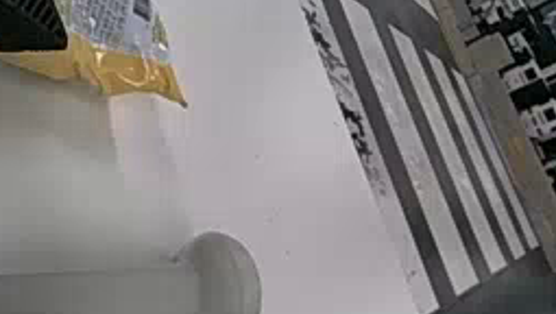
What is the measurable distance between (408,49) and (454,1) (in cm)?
372.2

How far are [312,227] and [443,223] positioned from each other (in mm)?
3026

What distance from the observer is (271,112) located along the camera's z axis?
47.6cm

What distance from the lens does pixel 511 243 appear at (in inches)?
178.89

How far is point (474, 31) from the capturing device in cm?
675.4

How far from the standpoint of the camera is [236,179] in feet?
1.26

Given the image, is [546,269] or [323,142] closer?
[323,142]

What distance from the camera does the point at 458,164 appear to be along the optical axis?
13.812ft

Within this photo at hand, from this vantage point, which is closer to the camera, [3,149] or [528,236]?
[3,149]

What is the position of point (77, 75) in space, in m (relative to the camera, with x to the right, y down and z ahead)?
(-0.114, -0.046, 0.264)

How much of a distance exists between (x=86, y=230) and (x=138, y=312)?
7.1 centimetres

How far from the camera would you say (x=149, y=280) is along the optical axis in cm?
21.9

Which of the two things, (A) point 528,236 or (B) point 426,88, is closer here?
(B) point 426,88

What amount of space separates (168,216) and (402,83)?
372.1 centimetres

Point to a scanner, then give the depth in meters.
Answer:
(79, 306), 0.198 meters

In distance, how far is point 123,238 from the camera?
276mm

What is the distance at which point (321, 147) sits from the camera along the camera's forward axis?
0.53m

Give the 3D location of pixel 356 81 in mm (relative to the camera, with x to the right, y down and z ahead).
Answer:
(484, -466, 3039)
